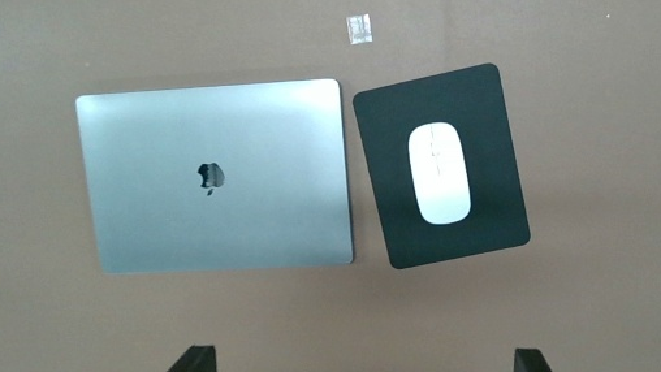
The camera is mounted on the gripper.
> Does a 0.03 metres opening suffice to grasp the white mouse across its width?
No.
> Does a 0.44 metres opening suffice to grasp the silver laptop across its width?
Yes.
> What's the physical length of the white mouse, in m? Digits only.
0.115
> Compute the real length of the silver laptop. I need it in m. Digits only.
0.302
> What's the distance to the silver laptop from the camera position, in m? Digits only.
0.568
